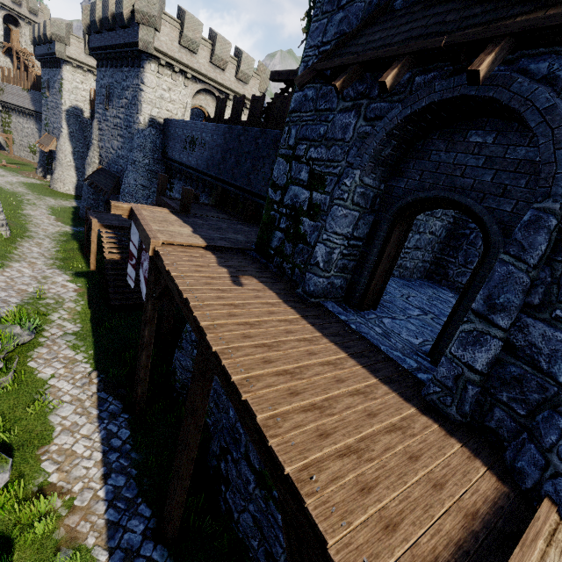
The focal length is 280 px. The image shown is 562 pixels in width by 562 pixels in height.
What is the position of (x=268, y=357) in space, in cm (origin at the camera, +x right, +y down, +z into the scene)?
(-19, 112, 411)

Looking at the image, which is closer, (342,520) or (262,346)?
(342,520)

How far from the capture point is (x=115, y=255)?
15.8 meters

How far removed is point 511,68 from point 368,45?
233 centimetres

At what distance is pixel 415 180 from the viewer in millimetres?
5520

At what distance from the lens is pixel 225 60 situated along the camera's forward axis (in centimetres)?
2169

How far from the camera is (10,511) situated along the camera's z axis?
6.16 m

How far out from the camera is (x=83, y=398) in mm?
9141

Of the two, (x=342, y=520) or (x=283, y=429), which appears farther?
(x=283, y=429)

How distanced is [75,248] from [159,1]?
54.9 feet

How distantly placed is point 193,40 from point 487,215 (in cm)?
2375

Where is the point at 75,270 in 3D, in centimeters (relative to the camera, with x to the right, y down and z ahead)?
(-1242, -66, 1702)

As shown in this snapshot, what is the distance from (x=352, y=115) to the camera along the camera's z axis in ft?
19.0

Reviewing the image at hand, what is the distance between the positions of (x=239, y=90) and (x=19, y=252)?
2036 centimetres

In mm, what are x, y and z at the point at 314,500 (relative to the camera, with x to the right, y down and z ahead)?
(292, 1897, 2424)

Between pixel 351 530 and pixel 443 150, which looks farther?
pixel 443 150

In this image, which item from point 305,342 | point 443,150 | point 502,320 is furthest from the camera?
point 443,150

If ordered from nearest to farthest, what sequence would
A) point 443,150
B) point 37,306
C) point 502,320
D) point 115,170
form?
point 502,320, point 443,150, point 37,306, point 115,170

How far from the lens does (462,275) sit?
11.3 m

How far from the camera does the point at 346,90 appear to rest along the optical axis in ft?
19.5

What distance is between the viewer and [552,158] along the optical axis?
10.7 feet

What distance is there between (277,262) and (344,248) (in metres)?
2.23

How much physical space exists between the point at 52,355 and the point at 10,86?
5553cm
